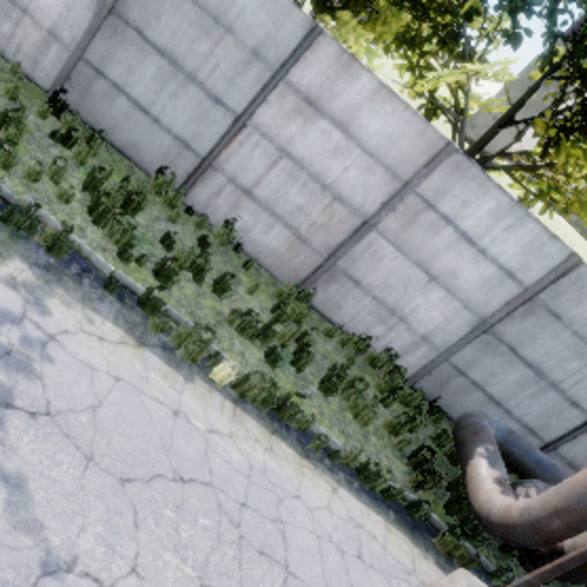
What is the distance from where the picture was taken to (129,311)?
871 centimetres

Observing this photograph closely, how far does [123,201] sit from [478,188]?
5.92m

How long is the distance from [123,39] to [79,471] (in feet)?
25.6

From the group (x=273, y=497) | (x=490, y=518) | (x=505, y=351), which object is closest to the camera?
(x=273, y=497)

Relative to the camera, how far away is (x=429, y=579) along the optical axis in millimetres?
9583

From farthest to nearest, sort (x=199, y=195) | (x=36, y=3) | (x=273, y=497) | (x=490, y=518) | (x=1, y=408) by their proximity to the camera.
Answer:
(x=199, y=195) > (x=36, y=3) > (x=490, y=518) > (x=273, y=497) > (x=1, y=408)

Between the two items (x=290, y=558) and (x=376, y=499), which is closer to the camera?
(x=290, y=558)

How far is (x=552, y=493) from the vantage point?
919 cm

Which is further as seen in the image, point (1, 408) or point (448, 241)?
point (448, 241)

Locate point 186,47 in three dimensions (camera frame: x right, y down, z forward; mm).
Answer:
(-1833, -4061, 11181)

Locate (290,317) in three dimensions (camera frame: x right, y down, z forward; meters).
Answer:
(-0.15, 0.43, 11.73)

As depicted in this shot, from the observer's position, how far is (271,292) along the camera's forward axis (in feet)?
40.9

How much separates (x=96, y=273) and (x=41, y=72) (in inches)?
188

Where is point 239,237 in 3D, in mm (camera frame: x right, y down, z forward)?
(-1092, -1027, 12695)

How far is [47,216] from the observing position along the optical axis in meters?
8.57

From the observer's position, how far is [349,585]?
8.15 meters

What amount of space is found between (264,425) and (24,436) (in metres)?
3.90

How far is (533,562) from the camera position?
9.97 m

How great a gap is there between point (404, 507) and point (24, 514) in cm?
646

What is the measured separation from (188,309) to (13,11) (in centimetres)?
601

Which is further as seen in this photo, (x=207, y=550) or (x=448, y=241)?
(x=448, y=241)

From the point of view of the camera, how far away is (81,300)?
8.08m

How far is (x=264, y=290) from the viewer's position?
40.5 feet
